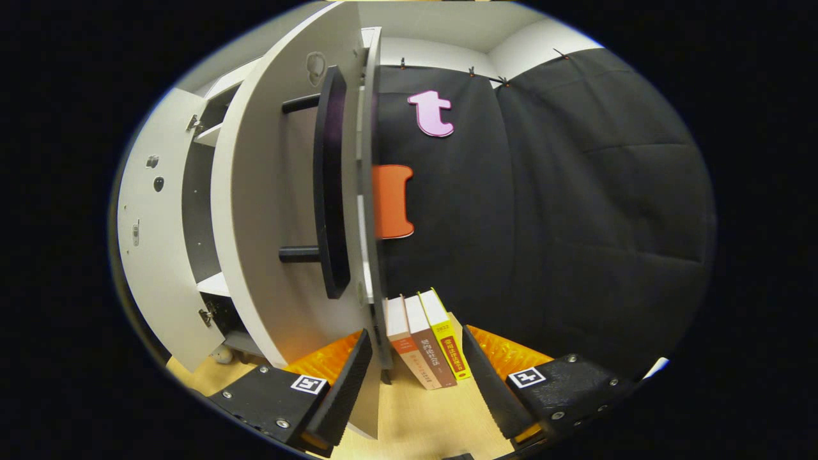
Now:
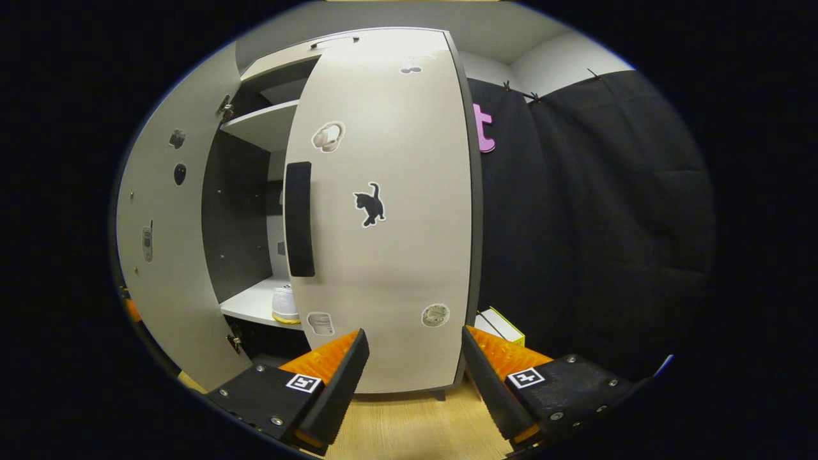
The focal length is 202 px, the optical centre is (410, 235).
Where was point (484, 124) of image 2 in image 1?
[442, 109]
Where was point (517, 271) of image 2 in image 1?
[480, 258]
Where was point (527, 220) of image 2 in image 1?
[489, 204]
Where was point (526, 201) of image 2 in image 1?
[487, 184]
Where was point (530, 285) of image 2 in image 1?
[496, 273]
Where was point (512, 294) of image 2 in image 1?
[476, 282]
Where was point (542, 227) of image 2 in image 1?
[507, 211]
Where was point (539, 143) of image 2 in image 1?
[503, 125]
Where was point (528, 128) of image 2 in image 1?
[491, 111]
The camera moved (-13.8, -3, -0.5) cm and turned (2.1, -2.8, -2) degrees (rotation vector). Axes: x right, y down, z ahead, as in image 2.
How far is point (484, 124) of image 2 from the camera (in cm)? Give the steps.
Same point in image 1: (442, 109)
Lens distortion: too large to triangulate
Depth by eye: about 71.2 cm
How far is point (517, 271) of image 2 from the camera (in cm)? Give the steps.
Same point in image 1: (480, 258)
Lens distortion: too large to triangulate
Depth by eye: about 75.8 cm
